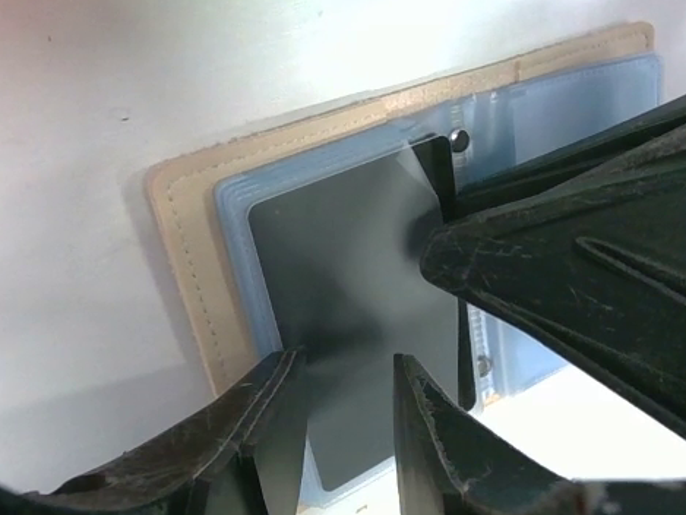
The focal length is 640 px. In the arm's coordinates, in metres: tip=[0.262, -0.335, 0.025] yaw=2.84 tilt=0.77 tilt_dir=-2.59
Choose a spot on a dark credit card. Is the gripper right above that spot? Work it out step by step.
Dark credit card: at (351, 267)
Going straight down, the gripper lands at: (322, 349)
Offset right in the picture ≈ 0.008 m
Offset up in the picture ≈ 0.020 m
Picture right, in the arm's axes = (cos(yaw), sin(yaw)) = (cos(2.84), sin(2.84)) = (-0.955, 0.297)
Picture up, in the arm's axes = (-sin(yaw), cos(yaw)) = (-0.297, -0.955)
Move = offset right × picture right + offset up × picture up = 0.008 × (-0.955, 0.297) + 0.020 × (-0.297, -0.955) = (-0.014, -0.017) m
New position = tip + move = (0.262, -0.335) + (-0.014, -0.017) = (0.248, -0.352) m
Length of the move = √((-0.014)² + (-0.017)²) = 0.022 m
Lined up (within 0.02 m)? 0.022 ≥ 0.02, so no
